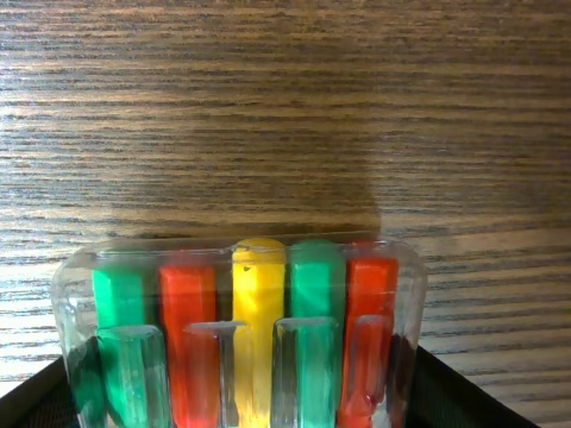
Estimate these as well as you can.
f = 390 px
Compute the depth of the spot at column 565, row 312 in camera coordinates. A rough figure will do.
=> Around 0.11 meters.
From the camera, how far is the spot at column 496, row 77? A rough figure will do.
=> Around 0.09 meters.
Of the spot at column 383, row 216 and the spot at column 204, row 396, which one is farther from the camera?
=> The spot at column 383, row 216.
